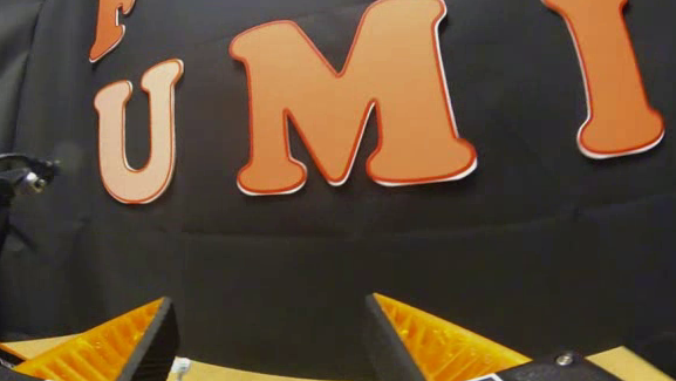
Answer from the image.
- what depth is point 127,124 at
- Approx. 69 cm.
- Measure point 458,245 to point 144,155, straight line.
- Approx. 60 cm.
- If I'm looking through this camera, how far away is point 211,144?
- Approx. 61 cm.
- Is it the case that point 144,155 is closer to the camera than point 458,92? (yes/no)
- No.
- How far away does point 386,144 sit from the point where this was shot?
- Approx. 51 cm.
